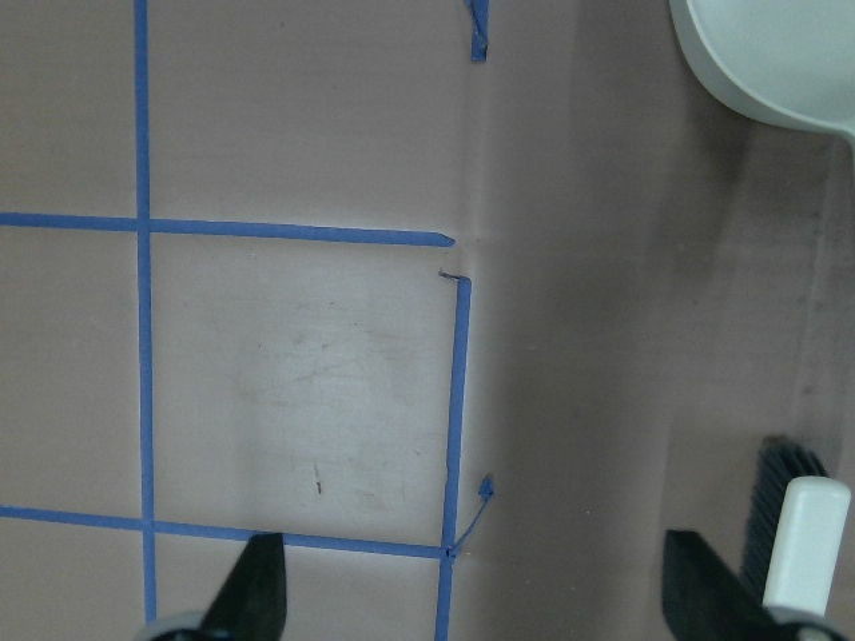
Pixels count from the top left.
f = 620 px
For the next grasp on the white dustpan at <776, 59>, shift left or shift right?
[A] right
[B] left
[A]
Robot self-check: advance 24 in in gripper direction; still short of the white dustpan at <776, 59>?
[A] Yes
[B] No
[B]
Looking at the wrist camera feed, what's the up/down separation between the white dustpan at <776, 59> and the gripper's pointing line?
[A] 7.9 in up
[B] 7.9 in down
[A]
